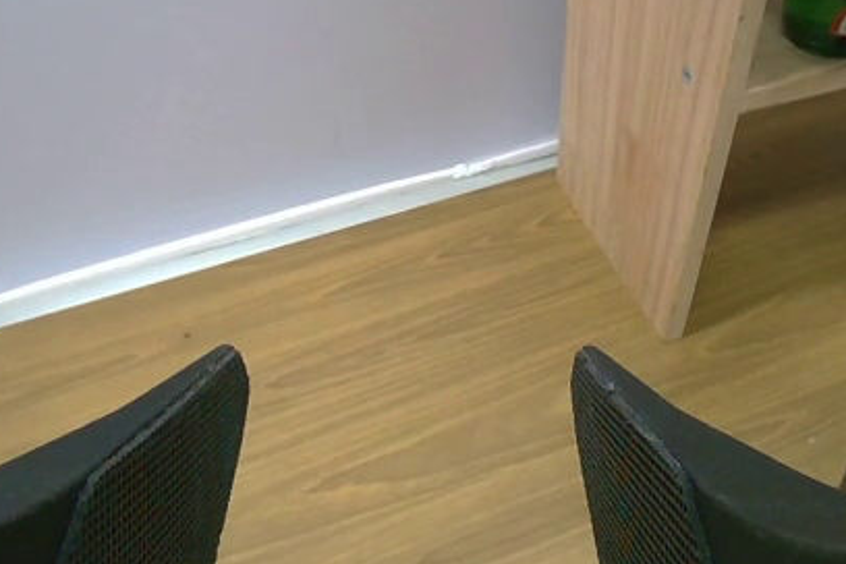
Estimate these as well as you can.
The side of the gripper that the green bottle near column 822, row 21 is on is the right.
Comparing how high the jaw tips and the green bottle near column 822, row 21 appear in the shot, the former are lower.
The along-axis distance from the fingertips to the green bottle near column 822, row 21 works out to 0.31 m.
